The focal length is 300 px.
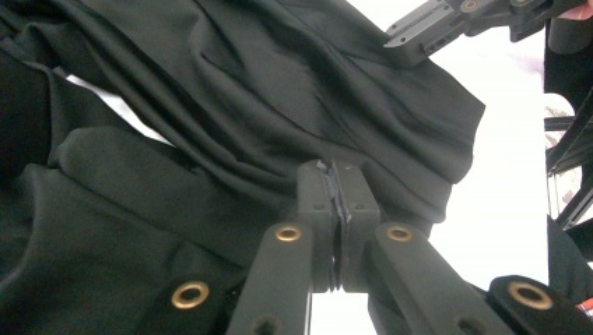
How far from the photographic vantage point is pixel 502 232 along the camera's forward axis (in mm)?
170

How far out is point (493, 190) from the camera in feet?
0.595

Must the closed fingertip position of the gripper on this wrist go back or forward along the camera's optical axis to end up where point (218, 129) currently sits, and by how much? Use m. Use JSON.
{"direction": "forward", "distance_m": 0.031}

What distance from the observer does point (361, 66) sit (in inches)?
7.38

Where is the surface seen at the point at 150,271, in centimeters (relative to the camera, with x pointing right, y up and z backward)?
(-4.3, -3.1, -8.9)

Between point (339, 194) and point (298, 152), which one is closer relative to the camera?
point (339, 194)

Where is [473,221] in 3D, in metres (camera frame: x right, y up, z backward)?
(0.098, -0.030, -0.168)

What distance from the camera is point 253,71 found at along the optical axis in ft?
0.542

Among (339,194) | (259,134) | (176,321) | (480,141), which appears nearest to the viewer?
(176,321)

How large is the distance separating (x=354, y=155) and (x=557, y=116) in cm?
144.5

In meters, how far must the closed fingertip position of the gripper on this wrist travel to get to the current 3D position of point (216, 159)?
0.050

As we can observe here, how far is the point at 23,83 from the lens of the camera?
10.0 cm

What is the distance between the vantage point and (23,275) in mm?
80

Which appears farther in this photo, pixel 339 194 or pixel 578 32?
pixel 578 32

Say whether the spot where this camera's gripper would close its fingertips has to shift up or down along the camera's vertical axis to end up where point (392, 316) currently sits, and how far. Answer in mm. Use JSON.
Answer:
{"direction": "down", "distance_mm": 25}

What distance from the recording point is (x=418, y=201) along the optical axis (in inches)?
6.19

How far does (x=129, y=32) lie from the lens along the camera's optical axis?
0.139 m

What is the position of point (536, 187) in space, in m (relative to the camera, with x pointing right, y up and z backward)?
(0.153, -0.013, -0.192)

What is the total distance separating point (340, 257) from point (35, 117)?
11.1 centimetres

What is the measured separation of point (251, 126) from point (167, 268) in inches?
3.26

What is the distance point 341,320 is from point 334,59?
0.137 m

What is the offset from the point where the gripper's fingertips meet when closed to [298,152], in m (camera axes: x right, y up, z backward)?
(-0.009, 0.015, -0.039)

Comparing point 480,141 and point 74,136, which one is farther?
point 480,141

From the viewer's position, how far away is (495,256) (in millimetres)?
162

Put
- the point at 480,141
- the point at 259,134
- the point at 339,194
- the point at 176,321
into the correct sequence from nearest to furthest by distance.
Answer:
the point at 176,321 < the point at 339,194 < the point at 259,134 < the point at 480,141

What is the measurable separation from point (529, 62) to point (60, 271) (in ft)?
1.110
